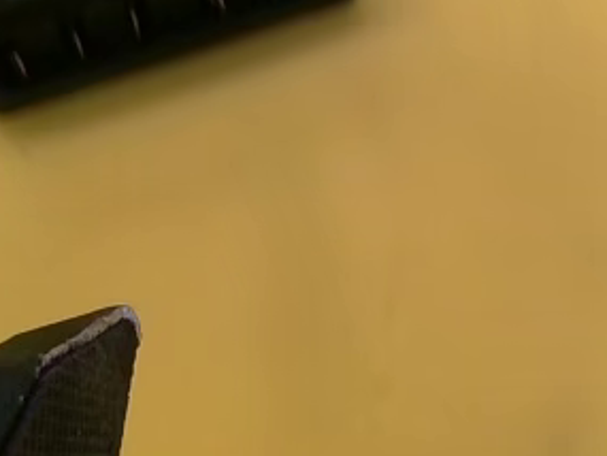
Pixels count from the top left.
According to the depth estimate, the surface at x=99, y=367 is 3.5 inches from the camera.
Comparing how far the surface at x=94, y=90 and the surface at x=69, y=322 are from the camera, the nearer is the surface at x=69, y=322.
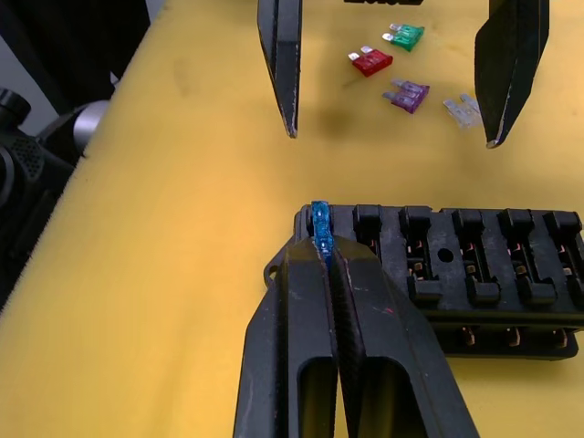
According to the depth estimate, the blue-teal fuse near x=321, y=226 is 4.2 inches from the camera.
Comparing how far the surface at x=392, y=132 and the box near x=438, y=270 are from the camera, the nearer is the box near x=438, y=270.
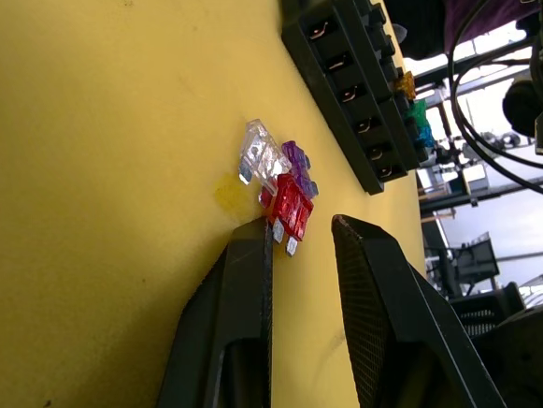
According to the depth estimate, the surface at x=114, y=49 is 2.6 inches from the camera.
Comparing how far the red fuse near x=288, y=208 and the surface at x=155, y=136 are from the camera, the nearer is the surface at x=155, y=136.
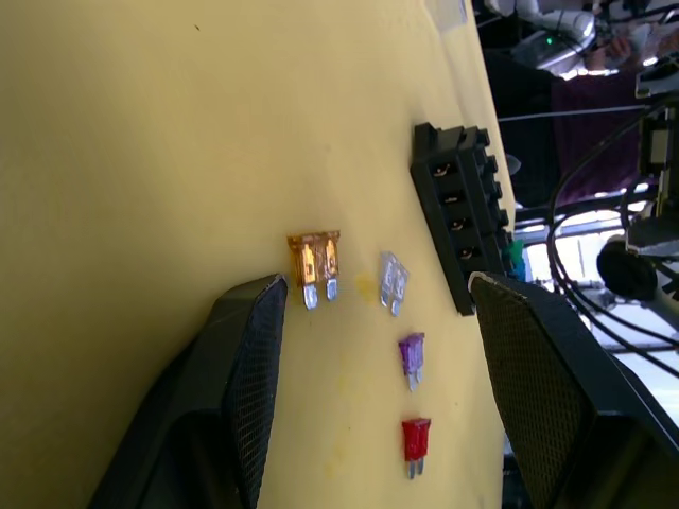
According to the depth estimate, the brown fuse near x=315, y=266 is 4.2 inches from the camera.
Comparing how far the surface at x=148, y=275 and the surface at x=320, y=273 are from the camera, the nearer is the surface at x=148, y=275.
